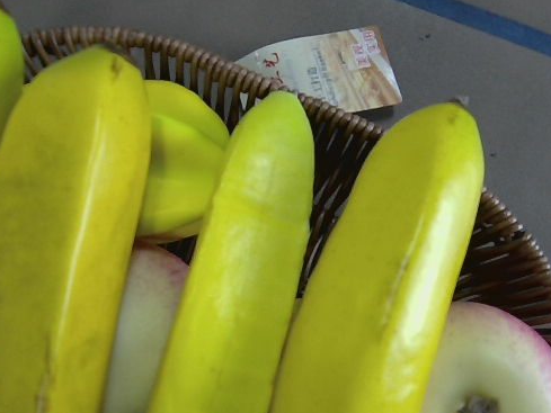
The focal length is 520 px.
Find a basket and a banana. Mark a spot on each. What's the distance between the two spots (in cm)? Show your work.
Basket: at (507, 272), depth ≈ 20.8 cm
Banana: at (362, 342), depth ≈ 13.6 cm
Offset across the image ≈ 6.9 cm
Depth offset = 20.8 − 13.6 = 7.2 cm
Total distance = √(offset across the image² + depth offset²) = √(6.9² + 7.2²) = 10.0 cm
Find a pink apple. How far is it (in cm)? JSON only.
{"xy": [156, 272], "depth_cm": 16.4}
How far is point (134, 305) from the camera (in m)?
0.156
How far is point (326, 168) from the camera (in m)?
0.216
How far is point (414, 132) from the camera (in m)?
0.163
